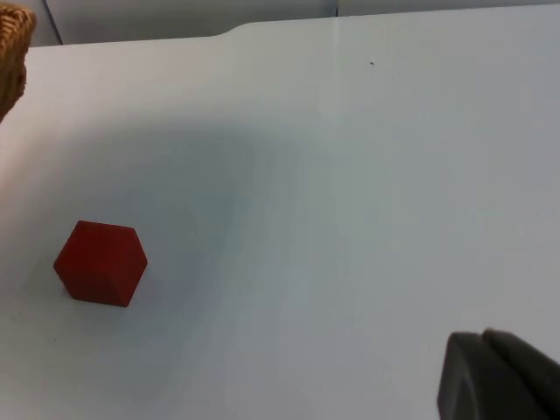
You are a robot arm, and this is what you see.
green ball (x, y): Not in frame
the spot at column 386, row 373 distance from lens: 403 mm
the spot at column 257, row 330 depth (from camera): 431 mm
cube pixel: column 101, row 263
